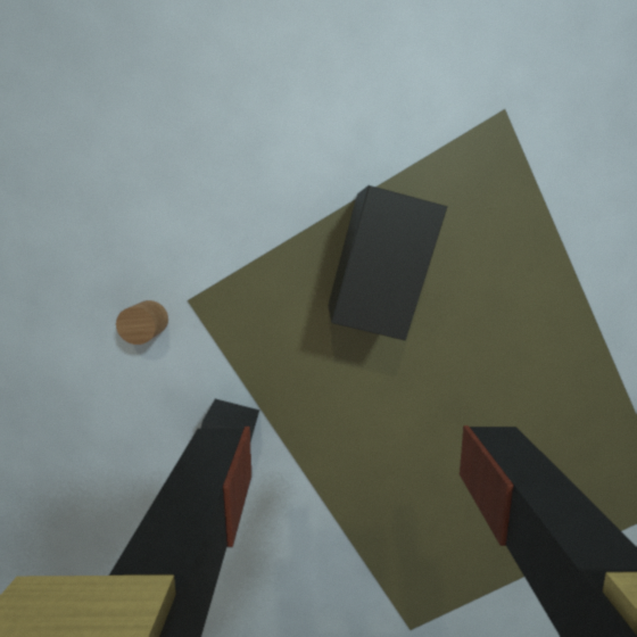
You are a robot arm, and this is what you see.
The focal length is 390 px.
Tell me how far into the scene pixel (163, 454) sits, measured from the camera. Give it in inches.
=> I'd say 12.3 inches.
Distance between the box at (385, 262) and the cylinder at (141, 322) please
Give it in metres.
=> I'd say 0.167 metres.
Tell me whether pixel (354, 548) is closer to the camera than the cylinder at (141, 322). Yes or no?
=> no
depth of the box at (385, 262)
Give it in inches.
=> 8.8 inches from the camera.
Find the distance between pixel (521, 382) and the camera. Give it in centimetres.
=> It's about 30.3 centimetres away.
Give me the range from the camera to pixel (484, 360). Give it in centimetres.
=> The depth is 29.8 centimetres.
